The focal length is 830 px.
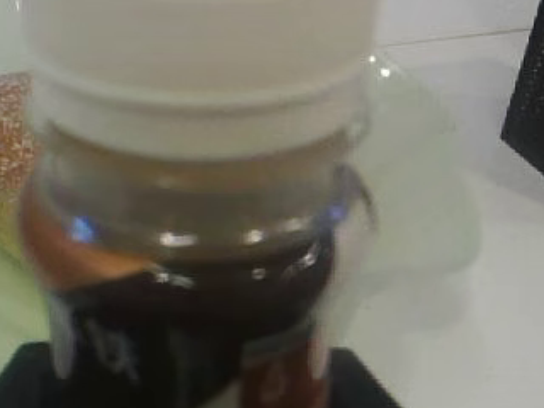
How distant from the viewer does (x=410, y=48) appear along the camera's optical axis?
435 mm

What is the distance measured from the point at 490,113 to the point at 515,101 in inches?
1.27

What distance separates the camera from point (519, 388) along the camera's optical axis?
0.256 metres

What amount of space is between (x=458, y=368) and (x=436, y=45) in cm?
22.4

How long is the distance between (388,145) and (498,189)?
0.078m

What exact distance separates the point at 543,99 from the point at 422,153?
97mm

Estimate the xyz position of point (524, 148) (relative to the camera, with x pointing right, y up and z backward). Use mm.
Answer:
(102, 23, -357)

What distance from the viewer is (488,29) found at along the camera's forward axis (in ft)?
1.507

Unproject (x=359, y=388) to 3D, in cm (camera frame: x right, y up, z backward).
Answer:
(1.1, -2.3, -10.6)

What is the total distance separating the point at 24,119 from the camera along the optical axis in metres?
0.234

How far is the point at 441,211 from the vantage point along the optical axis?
0.244m

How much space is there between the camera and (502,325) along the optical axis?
277 mm

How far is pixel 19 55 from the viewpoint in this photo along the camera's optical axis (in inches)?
12.50

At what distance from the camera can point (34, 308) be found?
254 mm

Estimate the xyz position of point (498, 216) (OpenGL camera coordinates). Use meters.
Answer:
(0.083, -0.005, -0.325)

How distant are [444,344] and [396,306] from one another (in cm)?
1.9

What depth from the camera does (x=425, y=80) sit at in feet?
1.337

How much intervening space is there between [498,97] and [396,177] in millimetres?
154
